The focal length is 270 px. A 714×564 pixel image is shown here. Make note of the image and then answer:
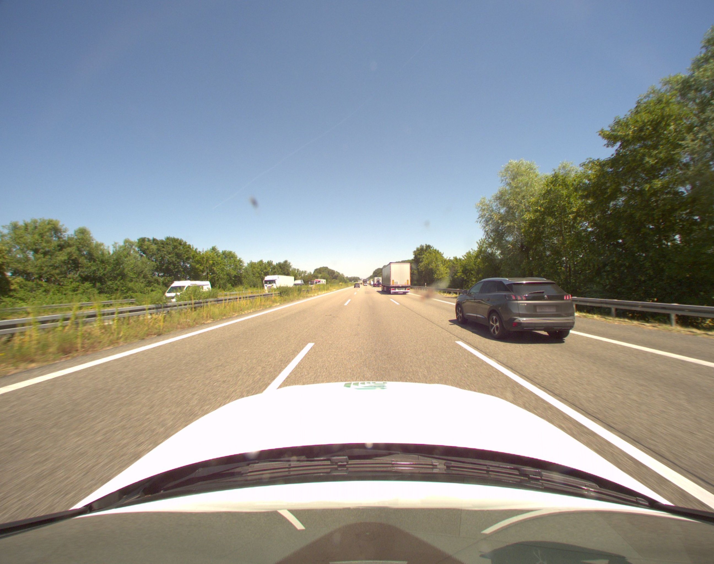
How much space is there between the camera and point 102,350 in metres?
6.35

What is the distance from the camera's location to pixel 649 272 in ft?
38.9

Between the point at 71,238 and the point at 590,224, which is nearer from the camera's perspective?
the point at 590,224

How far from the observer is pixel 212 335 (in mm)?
8009

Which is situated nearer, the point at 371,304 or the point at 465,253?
the point at 371,304

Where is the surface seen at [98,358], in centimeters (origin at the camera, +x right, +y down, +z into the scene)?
(-547, 161, 555)

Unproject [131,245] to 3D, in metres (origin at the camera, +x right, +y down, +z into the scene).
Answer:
(-33.35, -5.01, 38.71)

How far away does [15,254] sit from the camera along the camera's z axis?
82.0 feet

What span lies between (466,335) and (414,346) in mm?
2154

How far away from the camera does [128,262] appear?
106 ft

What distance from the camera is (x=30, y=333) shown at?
5.88 meters

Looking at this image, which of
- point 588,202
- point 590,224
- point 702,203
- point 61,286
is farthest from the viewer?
point 61,286

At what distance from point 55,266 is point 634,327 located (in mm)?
45641

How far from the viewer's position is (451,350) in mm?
5905

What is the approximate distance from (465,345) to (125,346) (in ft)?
27.6

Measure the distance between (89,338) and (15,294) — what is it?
2812 cm

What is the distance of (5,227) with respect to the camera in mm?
27205

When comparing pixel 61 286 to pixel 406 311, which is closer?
pixel 406 311

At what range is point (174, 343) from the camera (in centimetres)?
694

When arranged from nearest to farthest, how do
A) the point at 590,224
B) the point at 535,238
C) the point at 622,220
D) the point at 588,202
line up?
the point at 622,220, the point at 588,202, the point at 590,224, the point at 535,238

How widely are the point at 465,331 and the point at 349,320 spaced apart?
14.5ft

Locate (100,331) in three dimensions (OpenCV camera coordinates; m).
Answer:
(-6.83, 1.33, 6.98)

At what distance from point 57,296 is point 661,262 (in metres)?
43.3
